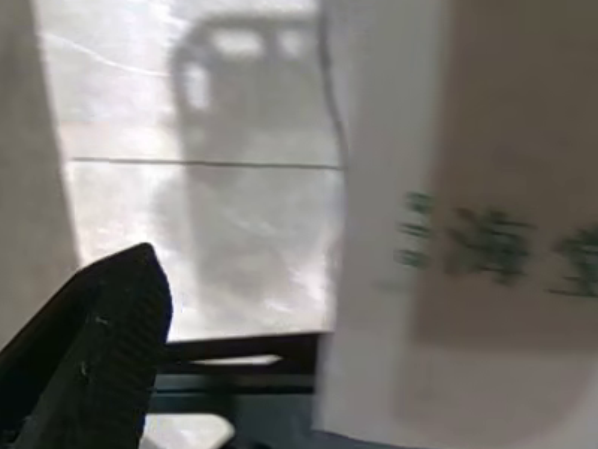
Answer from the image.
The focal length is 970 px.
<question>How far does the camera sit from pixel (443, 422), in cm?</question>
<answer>around 11.7 cm</answer>
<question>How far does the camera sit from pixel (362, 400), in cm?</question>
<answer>around 11.8 cm</answer>
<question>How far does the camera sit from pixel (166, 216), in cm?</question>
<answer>around 112.3 cm</answer>
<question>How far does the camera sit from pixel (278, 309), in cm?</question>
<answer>around 116.0 cm</answer>
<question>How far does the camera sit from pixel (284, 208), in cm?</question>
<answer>around 109.8 cm</answer>
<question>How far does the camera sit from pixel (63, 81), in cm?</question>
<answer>around 106.7 cm</answer>
